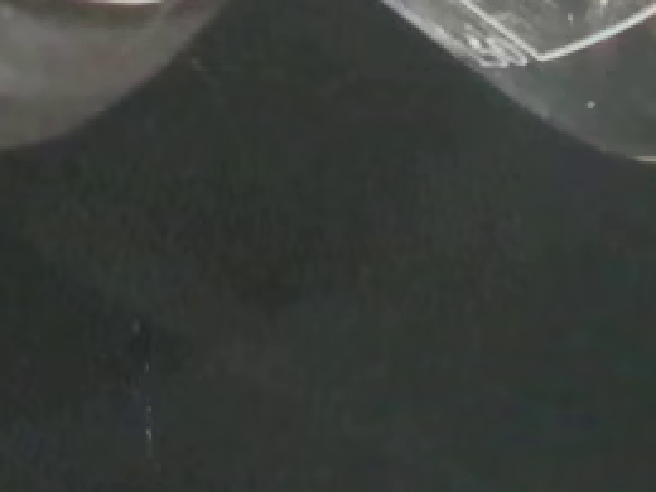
Query: Let me know the depth of the point at (180, 384). Report lengths in meters.
Result: approximately 0.289 m
Query: Let me know the depth of the point at (94, 309). Report lengths in meters.
Result: approximately 0.281 m
Query: Let me know the depth of the point at (177, 198). Report lengths in meters.
Result: approximately 0.287 m
Query: Let me know the depth of the point at (124, 420). Report lengths in meters.
Result: approximately 0.285 m
Query: Let me know the depth of the point at (427, 213). Report lengths in meters.
Result: approximately 0.309 m
